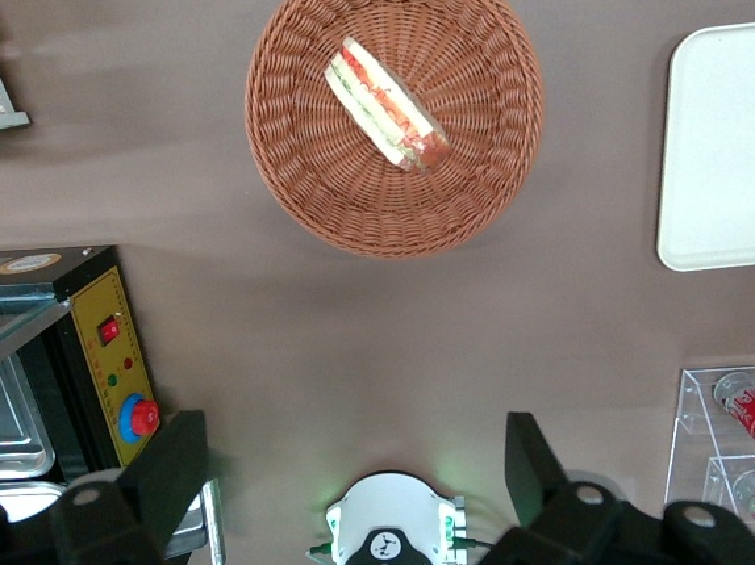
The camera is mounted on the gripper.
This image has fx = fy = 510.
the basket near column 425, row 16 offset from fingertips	4 cm to the right, 23 cm up, 38 cm forward
